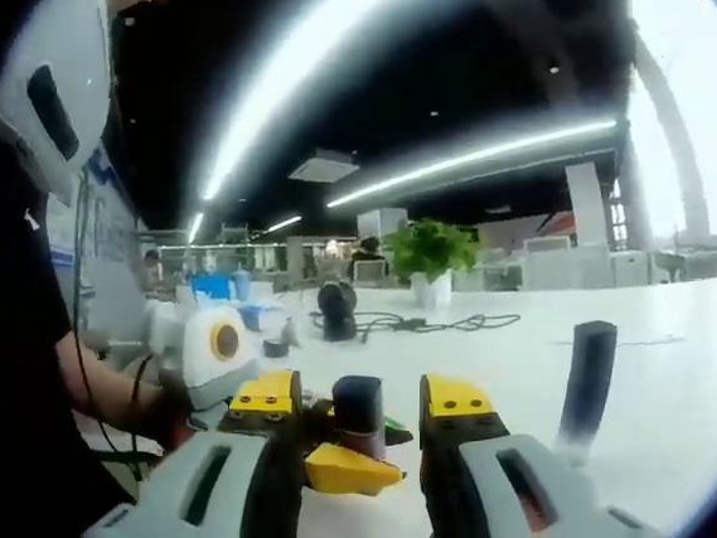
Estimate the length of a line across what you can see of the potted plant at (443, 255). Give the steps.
Real size ≈ 28.5 cm
Opposite edges: (402, 278), (473, 240)
Apparent size = √((473 - 402)² + (278 - 240)²) = 81 px
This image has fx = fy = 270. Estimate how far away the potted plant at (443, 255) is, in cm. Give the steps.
Distance = focal length · real size / apparent size = 270 · 28.5 / 81 = 95.0 cm
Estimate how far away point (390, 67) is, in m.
2.064
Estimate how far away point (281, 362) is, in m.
0.459
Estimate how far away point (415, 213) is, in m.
5.401
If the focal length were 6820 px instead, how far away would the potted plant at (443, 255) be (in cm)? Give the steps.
Distance = focal length · real size / apparent size = 6820 · 28.5 / 81 = 2399.6 cm
